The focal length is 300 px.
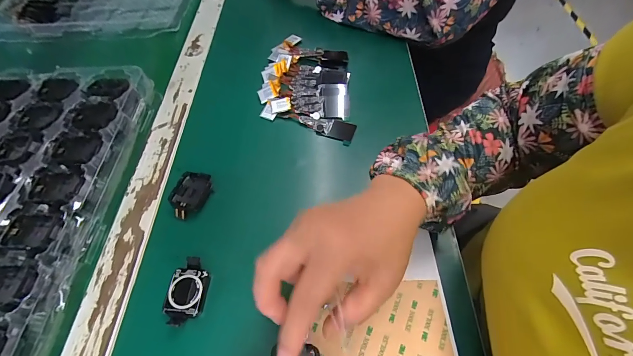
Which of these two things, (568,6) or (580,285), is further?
(568,6)

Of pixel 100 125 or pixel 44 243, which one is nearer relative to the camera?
pixel 44 243

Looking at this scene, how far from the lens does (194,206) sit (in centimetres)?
31.0

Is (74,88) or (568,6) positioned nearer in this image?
(74,88)

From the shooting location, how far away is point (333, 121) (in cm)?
36.8

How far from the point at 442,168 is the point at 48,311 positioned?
0.347 metres

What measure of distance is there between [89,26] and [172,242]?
0.430m

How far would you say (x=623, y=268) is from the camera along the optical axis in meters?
0.154

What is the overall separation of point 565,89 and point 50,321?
457 millimetres

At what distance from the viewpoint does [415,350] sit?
9.40 inches

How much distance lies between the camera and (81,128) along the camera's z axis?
33.4cm

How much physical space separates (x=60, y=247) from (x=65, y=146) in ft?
0.382

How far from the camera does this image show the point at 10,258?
255mm

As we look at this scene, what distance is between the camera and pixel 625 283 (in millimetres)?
151

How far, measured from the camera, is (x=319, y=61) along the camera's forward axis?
1.399 feet

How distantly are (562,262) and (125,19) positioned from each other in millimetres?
651

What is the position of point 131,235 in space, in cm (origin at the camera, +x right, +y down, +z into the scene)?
(-18.4, 5.7, 29.6)

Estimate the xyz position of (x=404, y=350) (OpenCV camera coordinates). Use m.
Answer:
(0.071, 0.139, 0.239)

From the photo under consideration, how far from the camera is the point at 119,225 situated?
30.2 cm

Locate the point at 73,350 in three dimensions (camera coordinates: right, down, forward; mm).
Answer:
(-200, 142, 245)

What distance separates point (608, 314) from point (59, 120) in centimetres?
49.8

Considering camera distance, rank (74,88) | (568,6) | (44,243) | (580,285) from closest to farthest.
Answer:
(580,285) < (44,243) < (74,88) < (568,6)

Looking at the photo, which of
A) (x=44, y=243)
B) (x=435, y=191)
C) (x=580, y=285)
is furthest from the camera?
(x=44, y=243)
